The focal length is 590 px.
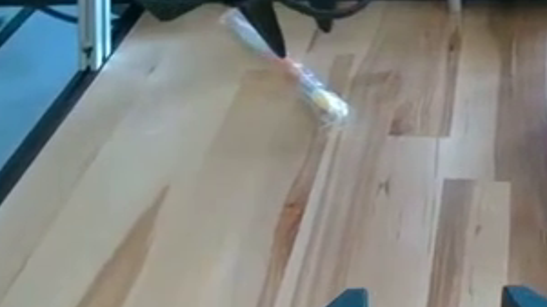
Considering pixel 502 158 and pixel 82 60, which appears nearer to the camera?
pixel 502 158

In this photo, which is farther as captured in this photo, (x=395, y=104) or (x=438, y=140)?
(x=395, y=104)

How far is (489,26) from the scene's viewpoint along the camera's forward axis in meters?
0.484

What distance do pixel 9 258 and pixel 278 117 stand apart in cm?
20.5

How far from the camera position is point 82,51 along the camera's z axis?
572 mm

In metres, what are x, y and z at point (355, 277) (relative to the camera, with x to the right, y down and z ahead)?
(0.048, 0.072, 0.340)

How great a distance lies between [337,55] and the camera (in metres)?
0.502

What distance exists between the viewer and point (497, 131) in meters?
0.396

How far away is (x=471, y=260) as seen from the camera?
32.7cm

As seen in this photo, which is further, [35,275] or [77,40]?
[77,40]

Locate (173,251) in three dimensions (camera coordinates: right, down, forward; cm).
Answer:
(-6.1, 6.3, 39.0)

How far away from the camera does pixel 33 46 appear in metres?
2.358

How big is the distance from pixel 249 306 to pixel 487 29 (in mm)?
306

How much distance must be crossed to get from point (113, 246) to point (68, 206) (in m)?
0.059

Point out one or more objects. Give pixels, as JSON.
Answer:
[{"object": "small pale stick", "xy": [288, 68]}]

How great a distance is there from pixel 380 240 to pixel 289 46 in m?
0.233

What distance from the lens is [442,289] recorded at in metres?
0.318

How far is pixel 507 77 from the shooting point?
0.434 metres
